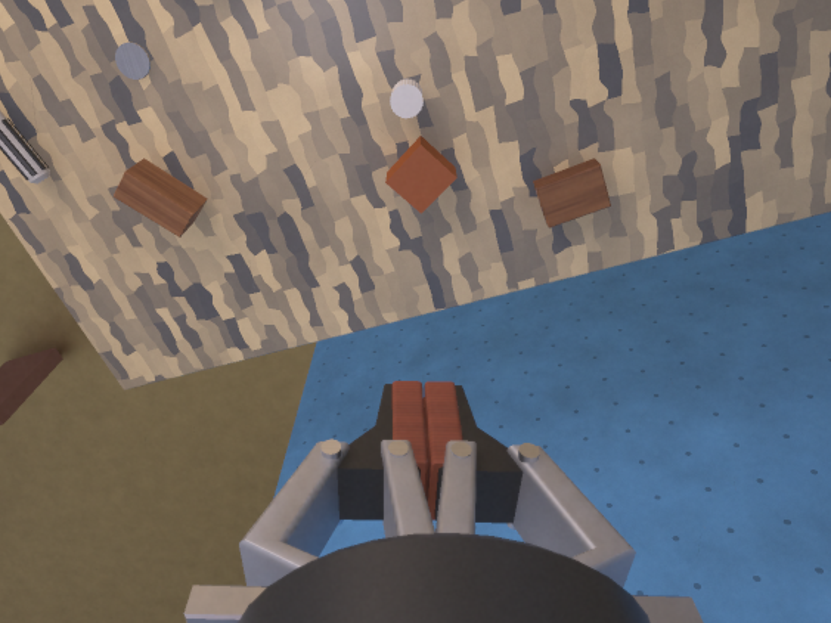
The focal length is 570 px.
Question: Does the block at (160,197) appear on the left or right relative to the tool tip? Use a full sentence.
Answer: To grasp the block at (160,197), the jaws have to slide left.

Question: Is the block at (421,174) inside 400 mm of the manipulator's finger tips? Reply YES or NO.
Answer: YES.

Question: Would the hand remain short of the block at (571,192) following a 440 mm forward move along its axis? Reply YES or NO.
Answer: NO.

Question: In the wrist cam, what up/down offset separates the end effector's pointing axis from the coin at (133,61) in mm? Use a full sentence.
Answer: To line the gripper up with the coin at (133,61) in its own frame, it must move 51 mm up.

